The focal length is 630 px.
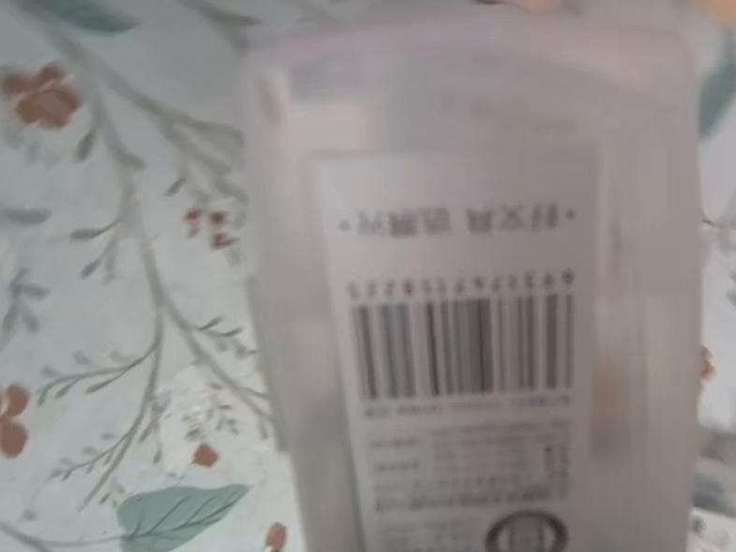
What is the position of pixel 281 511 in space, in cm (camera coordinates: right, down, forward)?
(-2.2, 6.1, 18.5)

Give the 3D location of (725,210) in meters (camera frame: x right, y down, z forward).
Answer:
(0.121, -0.021, 0.194)

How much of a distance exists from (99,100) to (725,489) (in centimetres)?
21.9

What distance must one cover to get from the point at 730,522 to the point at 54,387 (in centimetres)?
20.8

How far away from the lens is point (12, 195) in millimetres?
178

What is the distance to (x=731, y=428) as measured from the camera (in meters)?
0.20

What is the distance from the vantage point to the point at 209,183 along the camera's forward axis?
0.595ft

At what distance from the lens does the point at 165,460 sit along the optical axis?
182 mm

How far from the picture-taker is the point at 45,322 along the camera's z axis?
7.06 inches

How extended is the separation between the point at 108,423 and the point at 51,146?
0.07 metres

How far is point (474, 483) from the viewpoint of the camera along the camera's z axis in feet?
0.22

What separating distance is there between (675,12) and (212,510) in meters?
0.20

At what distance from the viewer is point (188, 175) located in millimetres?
181

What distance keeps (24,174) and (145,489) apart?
3.13 inches

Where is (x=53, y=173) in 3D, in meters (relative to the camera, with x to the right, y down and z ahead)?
(-0.074, -0.024, 0.179)

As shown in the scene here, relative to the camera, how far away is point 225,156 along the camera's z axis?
0.18m

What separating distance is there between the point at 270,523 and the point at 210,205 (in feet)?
0.27

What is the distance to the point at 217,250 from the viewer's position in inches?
7.16
